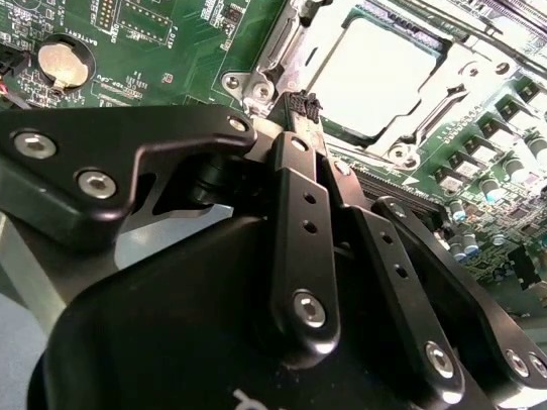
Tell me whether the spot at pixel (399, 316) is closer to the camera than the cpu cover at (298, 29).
Yep
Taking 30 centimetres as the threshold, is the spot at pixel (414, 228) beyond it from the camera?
Nope
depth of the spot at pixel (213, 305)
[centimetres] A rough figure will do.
About 7 centimetres from the camera.
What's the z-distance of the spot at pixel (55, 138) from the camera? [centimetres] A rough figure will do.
It's 8 centimetres away.
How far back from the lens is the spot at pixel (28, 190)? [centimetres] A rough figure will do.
7 centimetres.
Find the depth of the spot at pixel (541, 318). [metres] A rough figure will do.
The depth is 0.22 metres.
